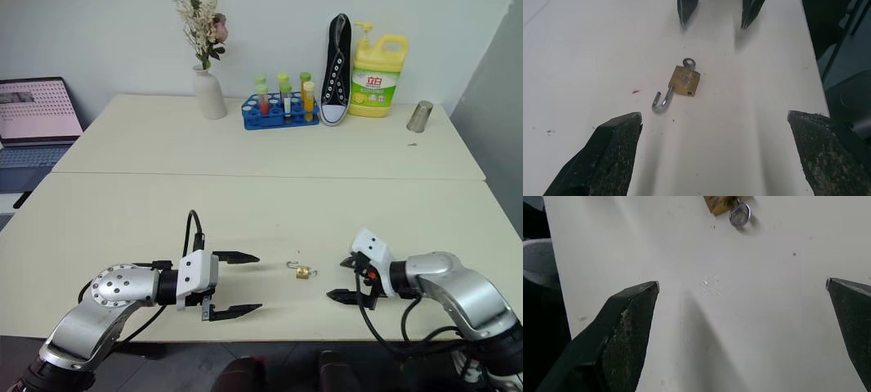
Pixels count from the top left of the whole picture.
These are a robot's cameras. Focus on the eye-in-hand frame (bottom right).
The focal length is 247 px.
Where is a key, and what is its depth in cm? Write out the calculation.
Location: (739, 214)
Edge pixels: (738, 227), (742, 203)
Size in pixels = sqrt((742 - 738)^2 + (227 - 203)^2) = 24 px
Real size: about 1.3 cm
Depth = focal length * real size / size in pixels = 247 * 1.3 / 24 = 13.4 cm
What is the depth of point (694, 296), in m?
0.13
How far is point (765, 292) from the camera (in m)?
0.12
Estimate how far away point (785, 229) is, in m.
0.13
